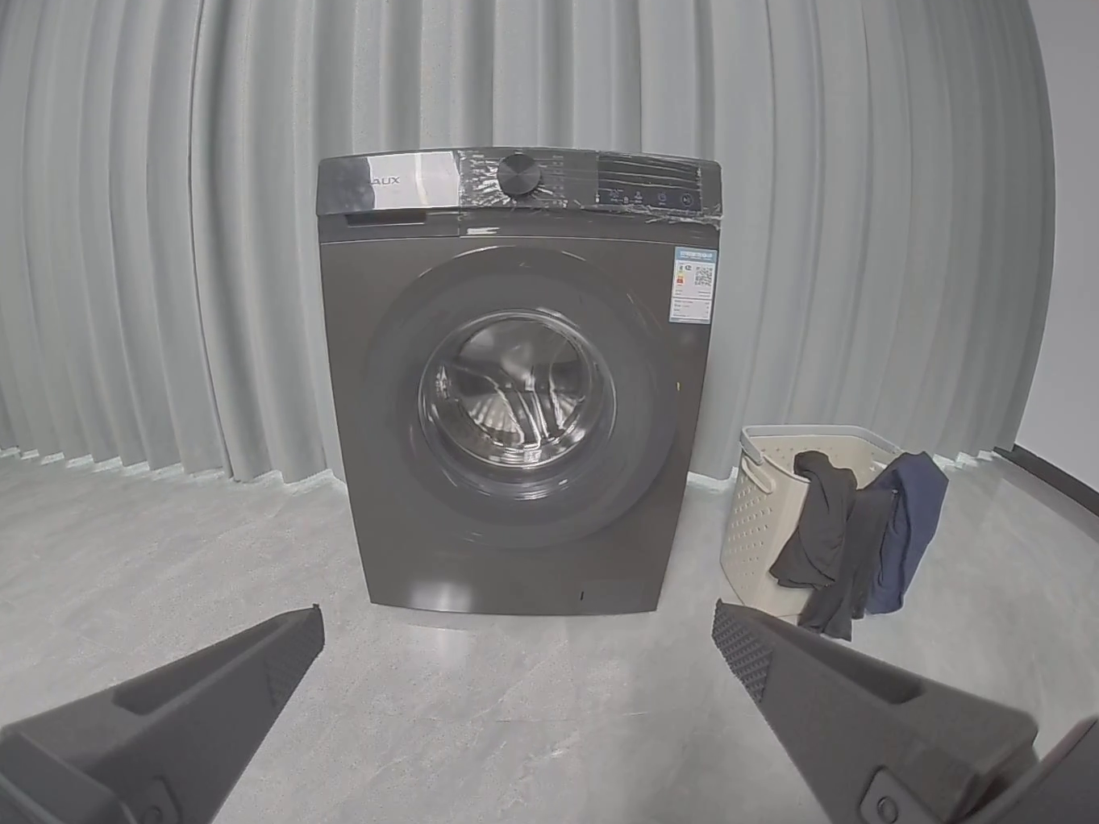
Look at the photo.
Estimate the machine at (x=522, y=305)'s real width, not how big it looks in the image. 57.9 cm
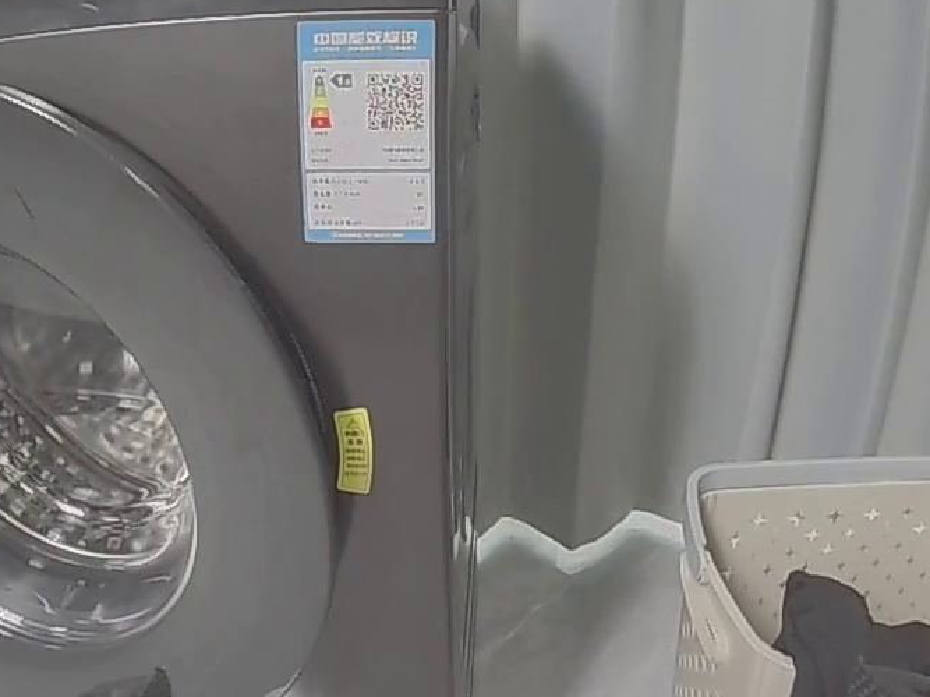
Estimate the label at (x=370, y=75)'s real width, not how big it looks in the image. 6.6 cm
